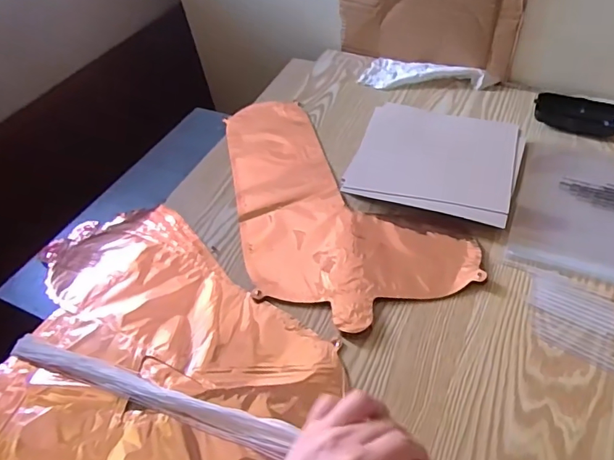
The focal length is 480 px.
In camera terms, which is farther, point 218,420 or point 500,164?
point 500,164

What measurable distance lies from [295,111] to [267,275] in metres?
0.309

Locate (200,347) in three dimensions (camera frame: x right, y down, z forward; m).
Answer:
(-0.105, 0.116, 0.482)

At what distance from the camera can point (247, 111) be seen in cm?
74.2

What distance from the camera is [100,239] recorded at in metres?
0.621

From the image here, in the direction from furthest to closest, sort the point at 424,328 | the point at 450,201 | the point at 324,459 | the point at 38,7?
1. the point at 38,7
2. the point at 450,201
3. the point at 424,328
4. the point at 324,459

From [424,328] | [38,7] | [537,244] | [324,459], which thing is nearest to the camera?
[324,459]

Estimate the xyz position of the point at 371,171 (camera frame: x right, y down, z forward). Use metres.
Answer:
(0.084, -0.075, 0.611)

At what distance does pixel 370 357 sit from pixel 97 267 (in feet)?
1.107

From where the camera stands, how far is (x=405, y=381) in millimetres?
434

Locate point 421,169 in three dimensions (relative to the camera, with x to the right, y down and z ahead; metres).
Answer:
(0.147, -0.078, 0.610)

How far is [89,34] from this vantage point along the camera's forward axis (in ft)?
3.764

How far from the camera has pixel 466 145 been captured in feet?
2.021

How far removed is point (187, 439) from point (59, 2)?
0.979 m

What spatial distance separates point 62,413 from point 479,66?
704 mm

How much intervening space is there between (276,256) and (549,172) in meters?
0.357

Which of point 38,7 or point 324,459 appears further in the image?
point 38,7

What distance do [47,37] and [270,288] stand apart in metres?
0.864

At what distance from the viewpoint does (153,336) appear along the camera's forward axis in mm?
498

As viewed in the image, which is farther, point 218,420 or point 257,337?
point 257,337

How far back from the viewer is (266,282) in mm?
524

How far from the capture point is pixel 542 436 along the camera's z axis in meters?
0.388

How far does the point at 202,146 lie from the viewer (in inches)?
29.74
